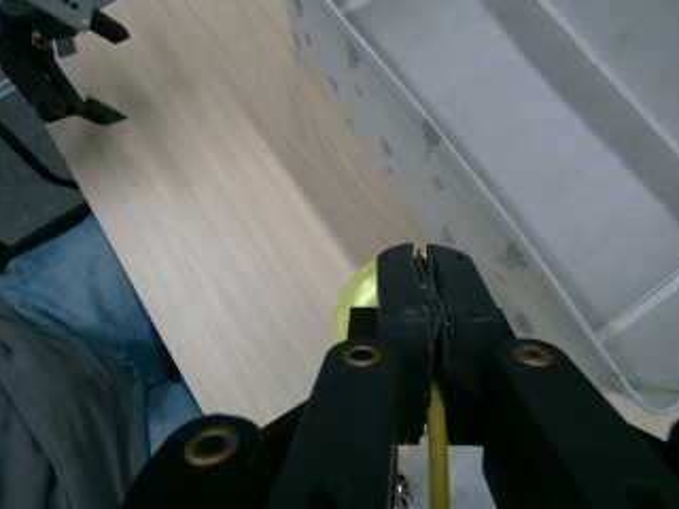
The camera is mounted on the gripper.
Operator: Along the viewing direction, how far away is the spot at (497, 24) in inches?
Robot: 20.1
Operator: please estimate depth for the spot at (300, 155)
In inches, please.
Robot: 20.1
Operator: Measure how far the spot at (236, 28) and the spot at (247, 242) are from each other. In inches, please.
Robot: 10.4
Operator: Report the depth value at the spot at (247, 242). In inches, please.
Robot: 19.6
